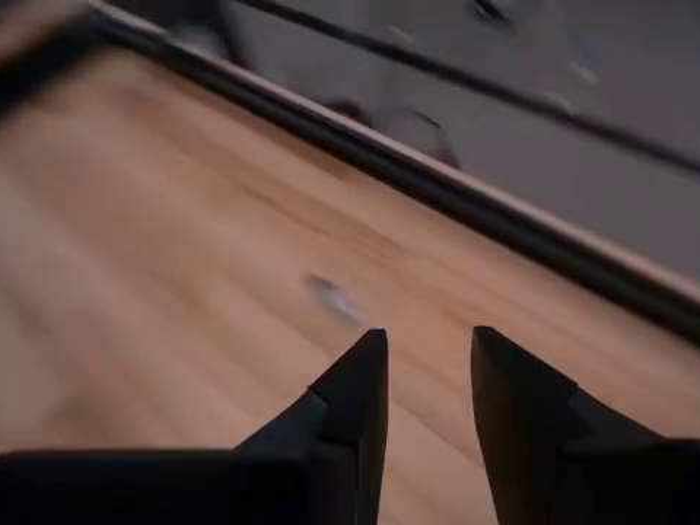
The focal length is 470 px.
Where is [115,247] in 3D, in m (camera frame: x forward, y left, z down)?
(0.382, 0.183, -0.012)

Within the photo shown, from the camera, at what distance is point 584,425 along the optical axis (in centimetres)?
6.1

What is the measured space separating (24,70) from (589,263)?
1.908ft

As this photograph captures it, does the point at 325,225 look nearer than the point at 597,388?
No

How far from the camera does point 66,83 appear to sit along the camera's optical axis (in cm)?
51.4

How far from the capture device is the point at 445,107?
5.199ft

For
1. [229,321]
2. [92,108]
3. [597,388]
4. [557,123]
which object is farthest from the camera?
[557,123]

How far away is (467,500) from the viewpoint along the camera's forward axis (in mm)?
248

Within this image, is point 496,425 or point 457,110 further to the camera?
point 457,110

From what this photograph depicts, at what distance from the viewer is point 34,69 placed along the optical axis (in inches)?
20.42

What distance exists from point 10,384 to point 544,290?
36.4 cm

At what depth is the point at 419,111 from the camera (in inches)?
62.70

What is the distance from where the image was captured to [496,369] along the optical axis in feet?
0.264

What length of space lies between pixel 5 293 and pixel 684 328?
47.2cm

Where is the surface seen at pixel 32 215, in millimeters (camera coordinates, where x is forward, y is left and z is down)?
(417, 270, -40)

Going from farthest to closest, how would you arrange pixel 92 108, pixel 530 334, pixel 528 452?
pixel 92 108
pixel 530 334
pixel 528 452

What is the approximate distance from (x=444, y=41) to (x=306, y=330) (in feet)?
5.730

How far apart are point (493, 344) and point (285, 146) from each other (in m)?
0.351

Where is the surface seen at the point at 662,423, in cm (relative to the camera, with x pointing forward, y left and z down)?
(25.0, -17.2, 8.8)

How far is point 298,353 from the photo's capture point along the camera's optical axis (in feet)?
1.014

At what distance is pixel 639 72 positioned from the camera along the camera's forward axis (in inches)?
60.18

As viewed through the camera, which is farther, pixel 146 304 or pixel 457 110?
pixel 457 110

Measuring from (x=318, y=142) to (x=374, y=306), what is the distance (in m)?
0.160
